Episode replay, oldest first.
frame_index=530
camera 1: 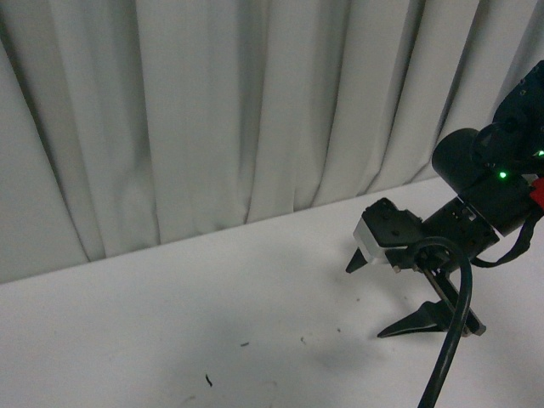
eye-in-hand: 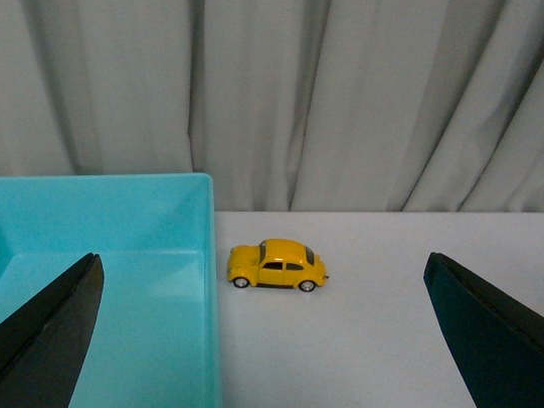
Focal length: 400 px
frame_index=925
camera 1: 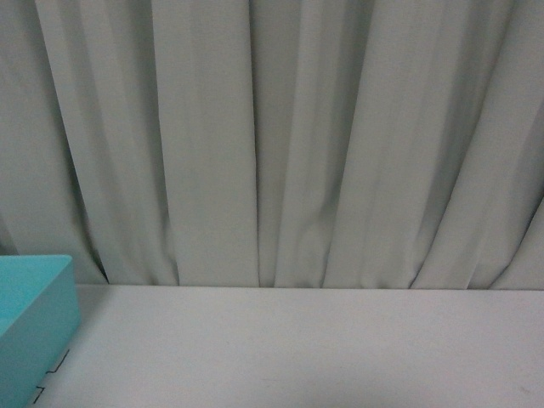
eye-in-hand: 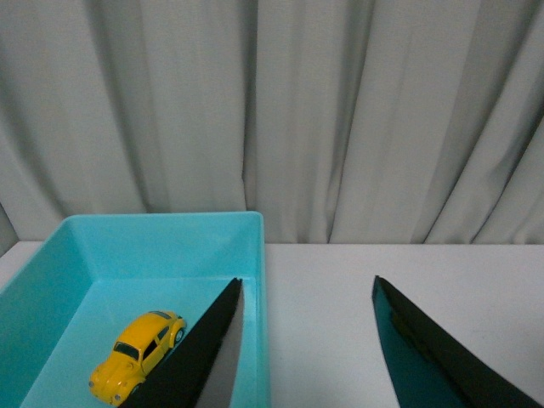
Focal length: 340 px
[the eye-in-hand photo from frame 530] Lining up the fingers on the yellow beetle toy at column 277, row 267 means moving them 0.048 metres right and 0.222 metres down.
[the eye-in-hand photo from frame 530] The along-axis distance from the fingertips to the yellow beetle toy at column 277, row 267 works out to 0.231 metres.
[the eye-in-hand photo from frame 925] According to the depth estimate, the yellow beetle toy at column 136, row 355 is 0.320 metres from the camera.
